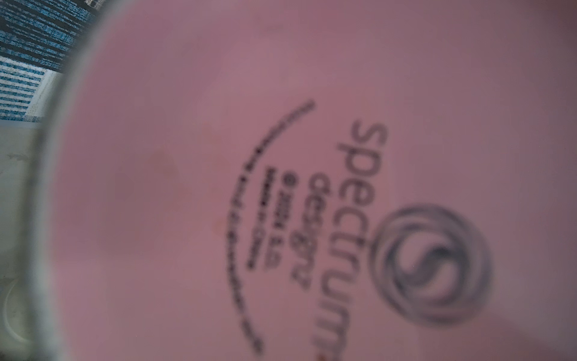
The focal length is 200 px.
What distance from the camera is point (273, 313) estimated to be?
7.8 cm

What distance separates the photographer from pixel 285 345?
76 millimetres

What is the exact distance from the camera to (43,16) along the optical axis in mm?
351

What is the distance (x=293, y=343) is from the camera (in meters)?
0.075

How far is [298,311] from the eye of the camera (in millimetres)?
77

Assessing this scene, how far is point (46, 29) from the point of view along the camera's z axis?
363mm
